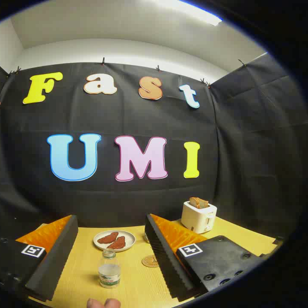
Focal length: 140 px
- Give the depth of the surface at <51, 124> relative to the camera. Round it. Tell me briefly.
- Maybe 0.67 meters.
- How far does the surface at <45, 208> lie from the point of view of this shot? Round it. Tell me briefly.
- Roughly 0.58 meters from the viewpoint.
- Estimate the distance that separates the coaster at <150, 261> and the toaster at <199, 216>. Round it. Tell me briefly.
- Roughly 0.34 meters in a straight line.
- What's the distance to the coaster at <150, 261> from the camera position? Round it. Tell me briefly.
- The depth is 0.39 meters.
